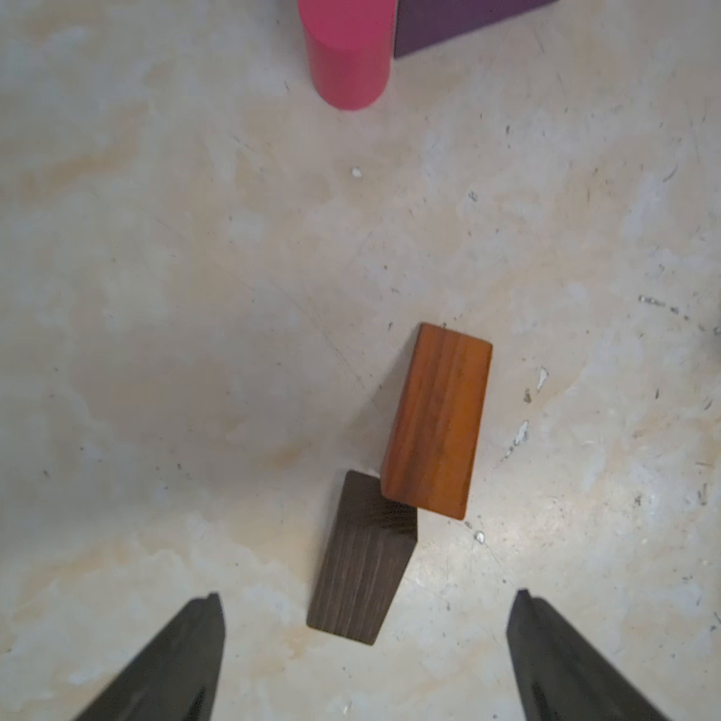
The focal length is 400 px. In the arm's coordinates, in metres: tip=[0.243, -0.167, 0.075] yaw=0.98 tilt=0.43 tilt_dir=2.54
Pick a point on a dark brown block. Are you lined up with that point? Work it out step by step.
Dark brown block: pixel (363, 562)
Where the gripper would land: (353, 529)
Offset right in the image ≈ 0.003 m
Offset up in the image ≈ -0.013 m
Image right, in the arm's axes = (cos(yaw), sin(yaw)) = (cos(0.98), sin(0.98)) = (0.557, 0.830)
Image up, in the arm's axes = (-sin(yaw), cos(yaw)) = (-0.830, 0.557)
Move = offset right * image right + offset up * image up = 0.003 * (0.557, 0.830) + (-0.013) * (-0.830, 0.557) = (0.012, -0.005) m
Goal = tip + move = (0.243, -0.167) + (0.012, -0.005) = (0.255, -0.172) m
Length of the move = sqrt(0.012^2 + (-0.005)^2) = 0.013 m
Lined up (within 0.02 m)? 0.013 < 0.02, so yes
